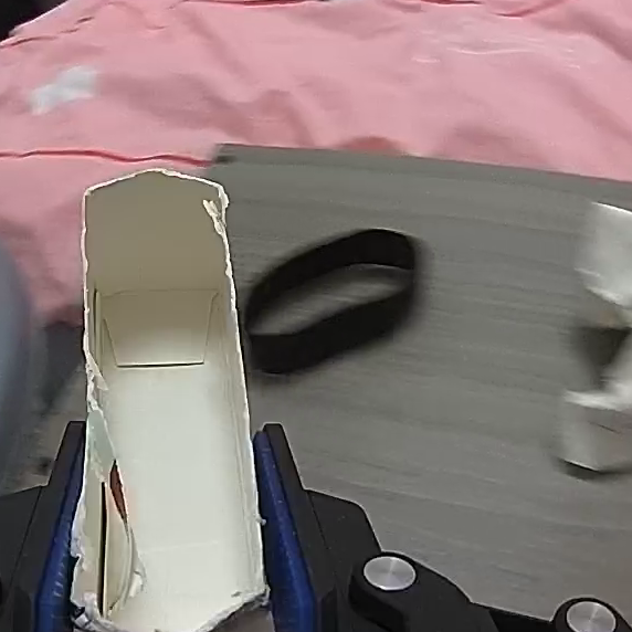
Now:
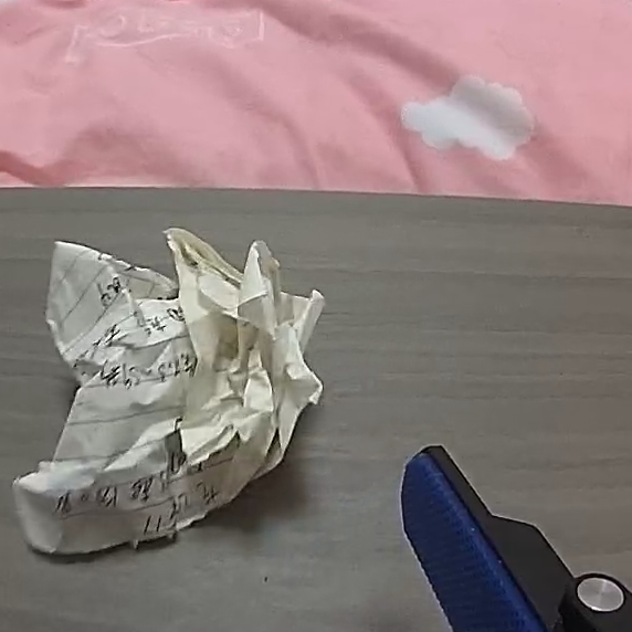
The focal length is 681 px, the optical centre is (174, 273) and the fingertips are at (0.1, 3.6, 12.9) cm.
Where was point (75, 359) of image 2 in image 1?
[630, 298]
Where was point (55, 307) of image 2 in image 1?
[596, 257]
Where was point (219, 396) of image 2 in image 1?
out of view
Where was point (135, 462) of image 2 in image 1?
out of view
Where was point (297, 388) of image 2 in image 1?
out of view
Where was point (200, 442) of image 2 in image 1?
out of view
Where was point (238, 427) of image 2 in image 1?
out of view
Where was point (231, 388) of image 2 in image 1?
out of view
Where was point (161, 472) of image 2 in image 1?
out of view
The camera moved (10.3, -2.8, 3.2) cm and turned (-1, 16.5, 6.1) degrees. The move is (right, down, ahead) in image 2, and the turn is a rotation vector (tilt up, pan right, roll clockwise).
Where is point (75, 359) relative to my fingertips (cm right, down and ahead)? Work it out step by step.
Match in image 1: (630, 298)
Lens distortion: too large to triangulate
Estimated depth: about 16.6 cm
Right of the camera = (x - centre x) * depth / focal length = (75 - 174) * 16.6 / 681 = -2.4 cm
Down from the camera = (y - centre y) * depth / focal length = (359 - 273) * 16.6 / 681 = 2.1 cm
From the fingertips = (right, down, depth) - fingertips = (-2.4, 2.1, 16.6) - (0.1, 3.6, 12.9) = (-2.5, -1.5, 3.7) cm
Between the fingers? no
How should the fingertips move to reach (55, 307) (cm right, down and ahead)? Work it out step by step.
Match in image 1: (596, 257)
Lens distortion: too large to triangulate
Estimated depth: about 18.0 cm
Right of the camera = (x - centre x) * depth / focal length = (55 - 174) * 18.0 / 681 = -3.1 cm
Down from the camera = (y - centre y) * depth / focal length = (307 - 273) * 18.0 / 681 = 0.9 cm
From the fingertips = (right, down, depth) - fingertips = (-3.1, 0.9, 18.0) - (0.1, 3.6, 12.9) = (-3.2, -2.7, 5.1) cm
Between the fingers? no
